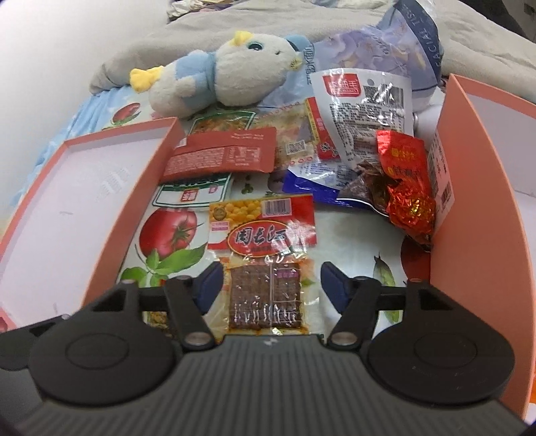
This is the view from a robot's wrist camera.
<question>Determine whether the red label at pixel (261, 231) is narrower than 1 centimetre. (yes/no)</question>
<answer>No.</answer>
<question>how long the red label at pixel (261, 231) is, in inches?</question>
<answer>2.1 inches.</answer>
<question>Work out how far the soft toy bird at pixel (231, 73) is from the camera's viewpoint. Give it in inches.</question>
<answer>11.3 inches.</answer>
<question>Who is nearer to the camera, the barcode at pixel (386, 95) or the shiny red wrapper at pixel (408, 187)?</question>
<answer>The shiny red wrapper.</answer>
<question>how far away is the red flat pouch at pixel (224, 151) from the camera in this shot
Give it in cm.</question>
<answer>24.9 centimetres.</answer>
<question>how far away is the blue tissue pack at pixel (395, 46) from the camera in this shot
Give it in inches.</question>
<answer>7.9 inches.</answer>
